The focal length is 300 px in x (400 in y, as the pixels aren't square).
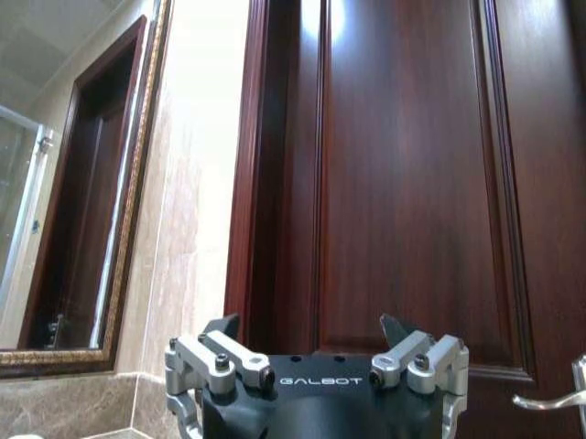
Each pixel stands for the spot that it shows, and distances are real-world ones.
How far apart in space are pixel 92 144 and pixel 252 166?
144.3 cm

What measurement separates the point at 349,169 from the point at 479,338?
39.6 cm

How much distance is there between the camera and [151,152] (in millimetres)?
1018

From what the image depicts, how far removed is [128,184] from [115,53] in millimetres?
953

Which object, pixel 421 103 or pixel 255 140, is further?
pixel 255 140

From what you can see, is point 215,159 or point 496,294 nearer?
point 496,294

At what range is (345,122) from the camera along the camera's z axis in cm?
79.7

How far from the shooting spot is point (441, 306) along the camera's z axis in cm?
57.1

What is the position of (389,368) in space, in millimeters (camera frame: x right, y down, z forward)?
(38, 44, 121)

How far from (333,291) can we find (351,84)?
0.42m

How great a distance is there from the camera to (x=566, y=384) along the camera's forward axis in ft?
1.47

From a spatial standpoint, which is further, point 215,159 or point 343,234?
point 215,159

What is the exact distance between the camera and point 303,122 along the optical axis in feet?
2.90

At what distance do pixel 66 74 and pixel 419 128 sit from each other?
7.476ft

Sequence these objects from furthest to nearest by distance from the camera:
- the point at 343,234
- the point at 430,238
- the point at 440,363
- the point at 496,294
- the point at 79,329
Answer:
the point at 79,329, the point at 343,234, the point at 430,238, the point at 496,294, the point at 440,363

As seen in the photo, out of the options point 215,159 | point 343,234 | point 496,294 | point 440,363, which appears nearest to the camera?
point 440,363

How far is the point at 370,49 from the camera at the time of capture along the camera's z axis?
2.627 ft

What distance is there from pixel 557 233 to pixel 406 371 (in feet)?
1.78

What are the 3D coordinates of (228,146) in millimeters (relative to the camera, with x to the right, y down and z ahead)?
(-200, -172, 897)

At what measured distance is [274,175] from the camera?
0.85m

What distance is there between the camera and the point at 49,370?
72.9 centimetres

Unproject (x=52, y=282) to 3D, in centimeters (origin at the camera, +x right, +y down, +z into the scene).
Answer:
(-126.3, 23.2, 154.7)

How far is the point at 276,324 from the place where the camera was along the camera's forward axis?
783 mm
